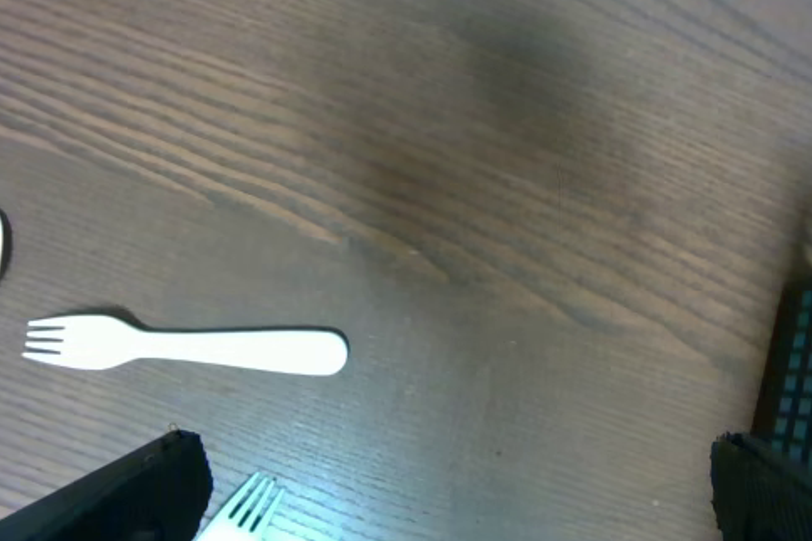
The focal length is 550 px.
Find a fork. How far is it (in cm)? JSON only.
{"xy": [93, 343], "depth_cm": 27.5}
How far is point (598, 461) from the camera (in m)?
0.30
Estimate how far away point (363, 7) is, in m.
0.32
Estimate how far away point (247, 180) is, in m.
0.30
